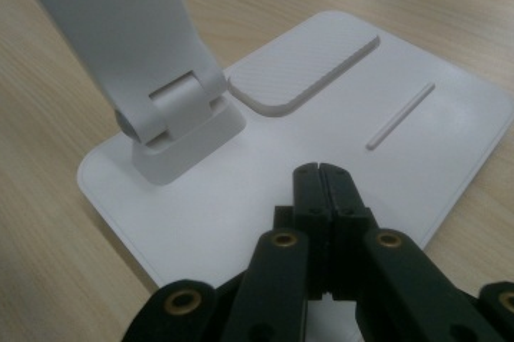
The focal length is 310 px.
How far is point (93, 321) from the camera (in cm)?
10.6
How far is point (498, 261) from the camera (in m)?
0.118
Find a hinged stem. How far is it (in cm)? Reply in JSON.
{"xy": [173, 120], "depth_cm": 11.1}
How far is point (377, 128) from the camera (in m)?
0.139
